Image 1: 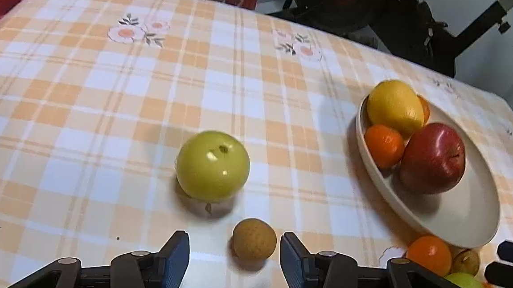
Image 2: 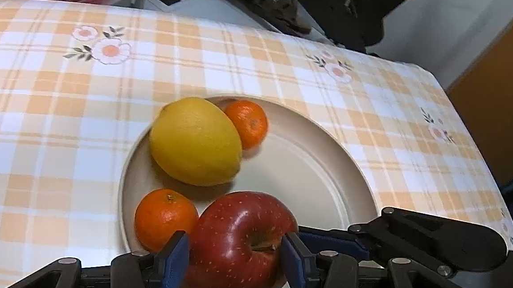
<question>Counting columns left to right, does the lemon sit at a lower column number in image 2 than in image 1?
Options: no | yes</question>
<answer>yes</answer>
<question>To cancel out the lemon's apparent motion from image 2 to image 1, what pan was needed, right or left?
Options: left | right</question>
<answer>right</answer>
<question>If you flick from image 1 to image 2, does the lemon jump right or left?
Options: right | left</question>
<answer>left</answer>
